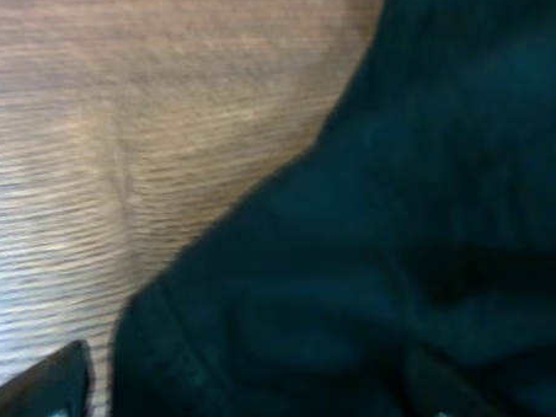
Distance from the claw tips to the dark fabric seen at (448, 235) is estimated at 8.6 cm.
